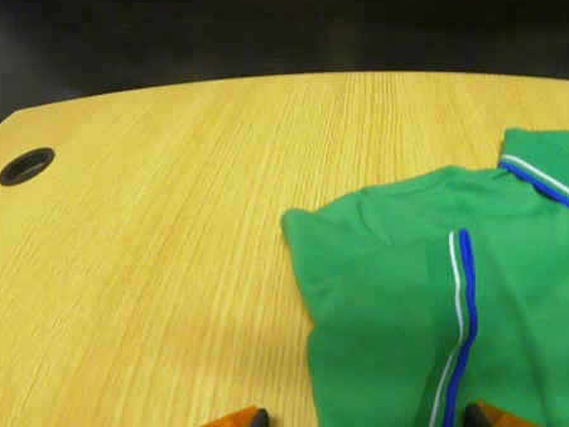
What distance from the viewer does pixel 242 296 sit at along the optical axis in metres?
0.19

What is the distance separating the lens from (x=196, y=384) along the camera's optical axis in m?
0.16

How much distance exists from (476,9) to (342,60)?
5.60 inches

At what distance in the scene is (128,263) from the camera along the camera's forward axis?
214 mm

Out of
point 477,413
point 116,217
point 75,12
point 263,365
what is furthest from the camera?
point 75,12

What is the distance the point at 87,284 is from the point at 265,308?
0.11 m

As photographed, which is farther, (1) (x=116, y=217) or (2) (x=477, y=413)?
(1) (x=116, y=217)

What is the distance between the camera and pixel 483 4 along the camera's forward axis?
0.29 metres

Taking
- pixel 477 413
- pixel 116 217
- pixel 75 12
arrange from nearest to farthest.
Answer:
pixel 477 413 → pixel 116 217 → pixel 75 12

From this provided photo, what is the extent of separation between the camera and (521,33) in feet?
1.01

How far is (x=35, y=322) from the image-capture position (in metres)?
0.19

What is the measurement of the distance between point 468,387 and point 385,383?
3.3 centimetres

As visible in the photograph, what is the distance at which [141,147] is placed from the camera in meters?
0.30

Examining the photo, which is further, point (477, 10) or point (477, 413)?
point (477, 10)

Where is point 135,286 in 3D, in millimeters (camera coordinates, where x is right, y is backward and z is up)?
(-80, -202, -42)

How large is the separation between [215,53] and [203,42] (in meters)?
0.02

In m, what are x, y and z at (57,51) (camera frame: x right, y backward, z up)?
(-0.270, -0.376, 0.205)

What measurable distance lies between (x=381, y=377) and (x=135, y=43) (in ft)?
1.34

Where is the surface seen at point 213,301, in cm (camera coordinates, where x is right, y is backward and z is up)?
(-3.5, -18.9, -4.7)

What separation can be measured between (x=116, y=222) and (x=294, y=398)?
6.36 inches

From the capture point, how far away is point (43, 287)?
210 mm

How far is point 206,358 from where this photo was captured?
0.550ft

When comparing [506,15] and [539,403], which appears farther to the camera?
[506,15]
